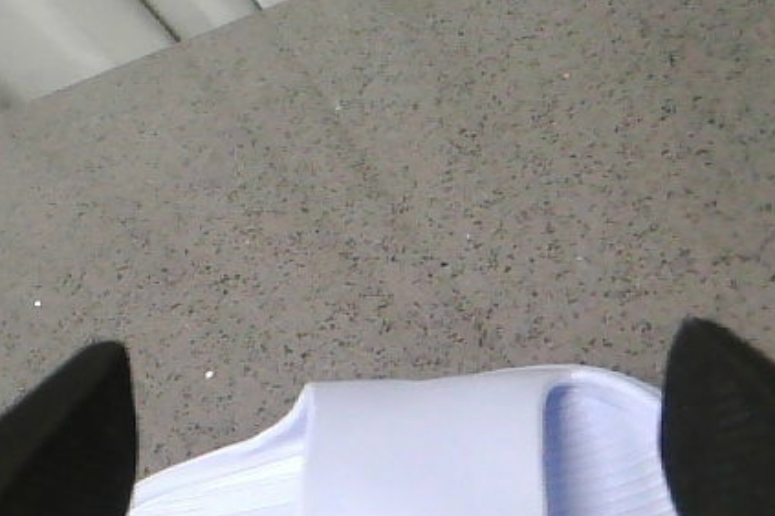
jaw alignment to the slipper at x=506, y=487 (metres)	right: 0.032, then down: 0.114
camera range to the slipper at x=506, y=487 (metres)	0.264
